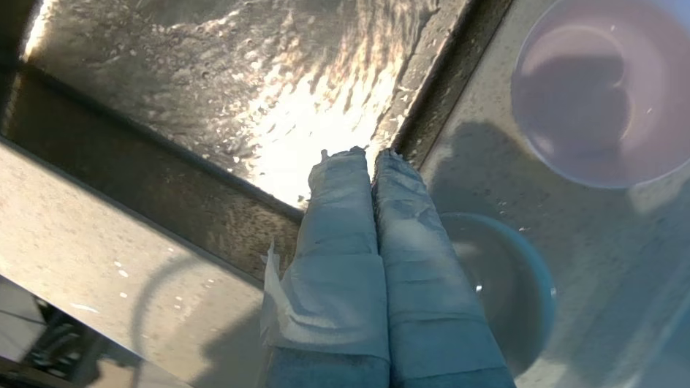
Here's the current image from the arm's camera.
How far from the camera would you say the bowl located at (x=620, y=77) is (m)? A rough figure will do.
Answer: ~0.31 metres
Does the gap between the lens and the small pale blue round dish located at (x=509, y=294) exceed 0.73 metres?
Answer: no
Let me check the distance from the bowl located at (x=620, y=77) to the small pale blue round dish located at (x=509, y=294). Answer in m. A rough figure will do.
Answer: ~0.16 metres
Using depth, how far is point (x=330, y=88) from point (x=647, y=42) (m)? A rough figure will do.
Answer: ~0.34 metres
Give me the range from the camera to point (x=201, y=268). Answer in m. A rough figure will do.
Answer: ~0.36 metres
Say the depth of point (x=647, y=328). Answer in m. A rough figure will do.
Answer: ~0.32 metres
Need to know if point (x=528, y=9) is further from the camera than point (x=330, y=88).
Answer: no
